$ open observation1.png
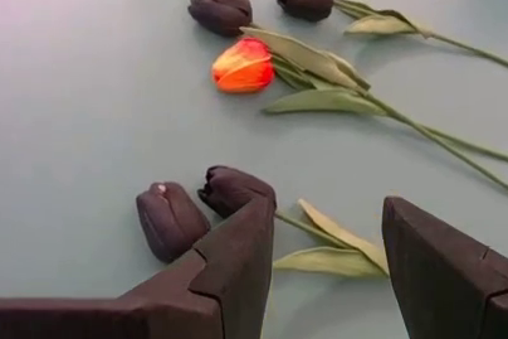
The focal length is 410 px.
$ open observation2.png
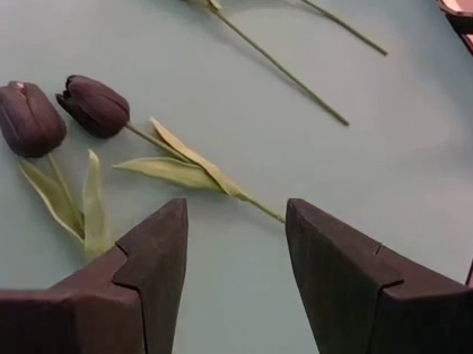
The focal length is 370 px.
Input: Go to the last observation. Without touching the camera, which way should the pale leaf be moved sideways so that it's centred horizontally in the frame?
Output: Right.
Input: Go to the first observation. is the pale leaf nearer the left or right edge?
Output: Right.
